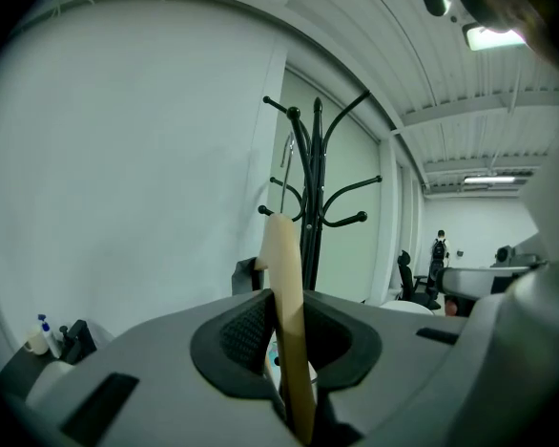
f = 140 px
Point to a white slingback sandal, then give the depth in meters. Not visible
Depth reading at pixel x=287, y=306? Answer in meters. Roughly 0.086 metres
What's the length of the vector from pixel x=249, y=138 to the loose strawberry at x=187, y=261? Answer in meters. Not in view
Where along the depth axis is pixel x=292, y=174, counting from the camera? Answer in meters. Roughly 0.816 metres
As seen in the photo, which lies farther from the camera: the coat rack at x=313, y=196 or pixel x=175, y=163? Pixel x=175, y=163
